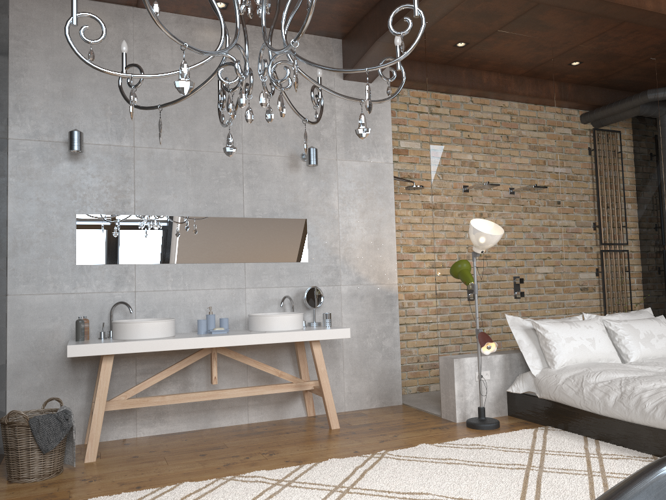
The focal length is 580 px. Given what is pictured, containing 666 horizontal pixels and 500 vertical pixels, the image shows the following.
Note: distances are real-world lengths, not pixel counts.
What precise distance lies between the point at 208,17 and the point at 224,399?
10.3 ft

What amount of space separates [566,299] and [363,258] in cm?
191

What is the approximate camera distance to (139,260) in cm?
447

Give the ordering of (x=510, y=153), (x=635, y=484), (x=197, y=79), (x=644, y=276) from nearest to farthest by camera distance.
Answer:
(x=635, y=484) → (x=197, y=79) → (x=510, y=153) → (x=644, y=276)

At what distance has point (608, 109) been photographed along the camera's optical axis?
571 centimetres

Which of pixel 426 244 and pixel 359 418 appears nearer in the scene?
pixel 359 418

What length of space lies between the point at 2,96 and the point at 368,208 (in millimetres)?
2988

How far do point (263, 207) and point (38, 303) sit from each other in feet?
6.08

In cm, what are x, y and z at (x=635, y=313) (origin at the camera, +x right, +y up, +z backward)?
(276, -58, -527)

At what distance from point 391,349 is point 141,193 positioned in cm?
256

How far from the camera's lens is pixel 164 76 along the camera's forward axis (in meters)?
2.37

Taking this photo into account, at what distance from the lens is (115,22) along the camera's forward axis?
453cm

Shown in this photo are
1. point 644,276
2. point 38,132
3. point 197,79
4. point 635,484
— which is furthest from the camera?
point 644,276

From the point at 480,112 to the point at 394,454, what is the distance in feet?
9.89

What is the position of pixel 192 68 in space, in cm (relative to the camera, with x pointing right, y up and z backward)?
(-59, 76, -242)

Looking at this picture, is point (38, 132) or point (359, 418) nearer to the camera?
point (38, 132)

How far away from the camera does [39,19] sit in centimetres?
432

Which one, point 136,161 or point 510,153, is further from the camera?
point 510,153

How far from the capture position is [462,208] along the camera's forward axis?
16.2ft

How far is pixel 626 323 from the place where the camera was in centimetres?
490

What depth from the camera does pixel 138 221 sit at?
4.48 metres

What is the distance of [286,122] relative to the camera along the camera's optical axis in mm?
5035

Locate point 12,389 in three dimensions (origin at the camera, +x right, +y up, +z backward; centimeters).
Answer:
(-227, -98, -407)
